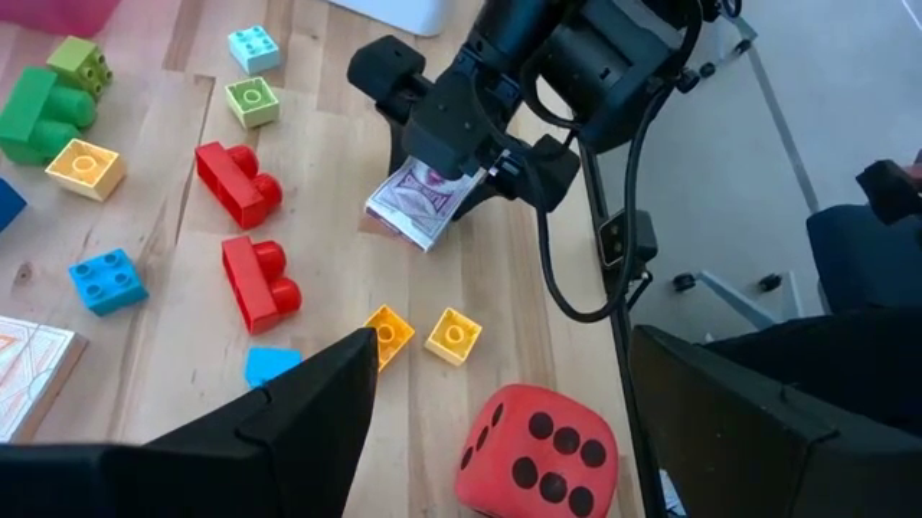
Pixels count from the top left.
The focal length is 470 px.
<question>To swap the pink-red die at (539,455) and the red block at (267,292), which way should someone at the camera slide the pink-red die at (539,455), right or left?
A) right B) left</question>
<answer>B) left</answer>
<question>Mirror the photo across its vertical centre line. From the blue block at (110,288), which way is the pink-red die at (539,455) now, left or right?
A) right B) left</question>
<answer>B) left</answer>
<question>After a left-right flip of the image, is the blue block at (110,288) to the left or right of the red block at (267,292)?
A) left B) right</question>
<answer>B) right</answer>
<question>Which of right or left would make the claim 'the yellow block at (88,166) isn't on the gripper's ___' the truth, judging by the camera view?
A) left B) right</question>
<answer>B) right</answer>
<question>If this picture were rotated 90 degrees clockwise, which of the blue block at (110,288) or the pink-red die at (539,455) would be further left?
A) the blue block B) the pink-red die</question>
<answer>B) the pink-red die</answer>
